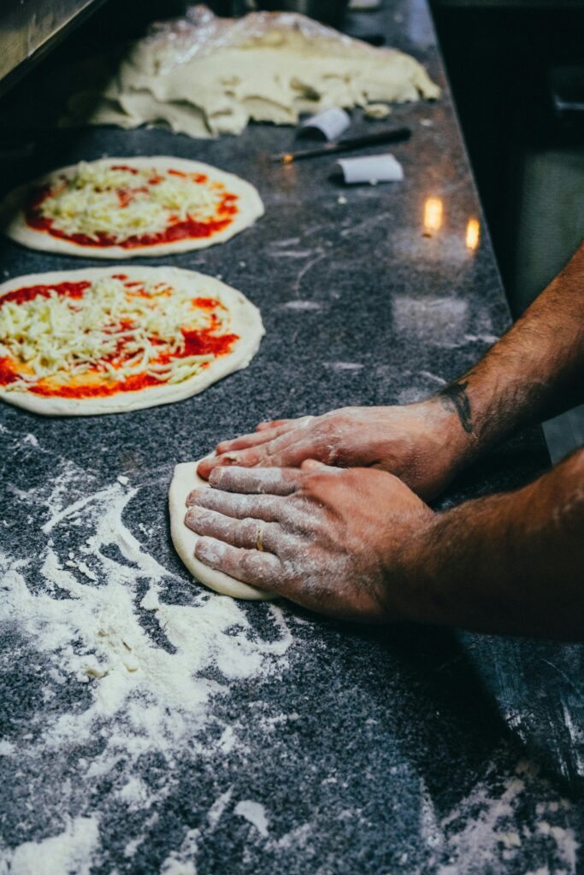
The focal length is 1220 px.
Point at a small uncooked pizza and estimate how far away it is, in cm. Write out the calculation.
Position in the image: (191, 538)
Endpoints: (175, 468), (233, 597)
Span in pixels = √((233 − 175)² + (597 − 468)²) = 141 px
Physical span ≈ 11.6 cm
Depth = focal length × physical span / span in pixels = 1220 × 11.6 / 141 = 100.4 cm
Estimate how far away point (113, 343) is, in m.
1.223
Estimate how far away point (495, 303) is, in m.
1.335
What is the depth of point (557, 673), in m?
0.906
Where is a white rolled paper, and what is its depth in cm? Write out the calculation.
Position in the image: (371, 169)
Endpoints: (339, 167), (403, 169)
Span in pixels = √((403 − 339)² + (169 − 167)²) = 64 px
Physical span ≈ 8.6 cm
Depth = focal length × physical span / span in pixels = 1220 × 8.6 / 64 = 163.9 cm
